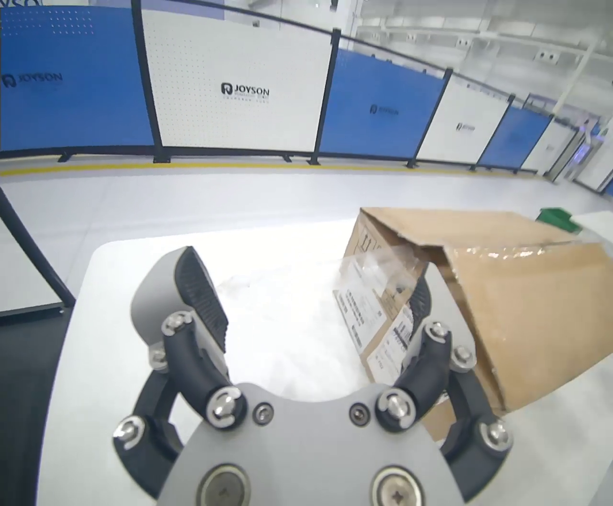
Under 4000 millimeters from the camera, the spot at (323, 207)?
yes
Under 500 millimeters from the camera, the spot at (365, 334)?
yes
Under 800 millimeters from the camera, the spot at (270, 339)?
yes
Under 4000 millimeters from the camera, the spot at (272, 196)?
yes
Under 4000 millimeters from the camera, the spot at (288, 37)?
yes
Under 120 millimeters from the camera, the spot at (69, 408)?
no
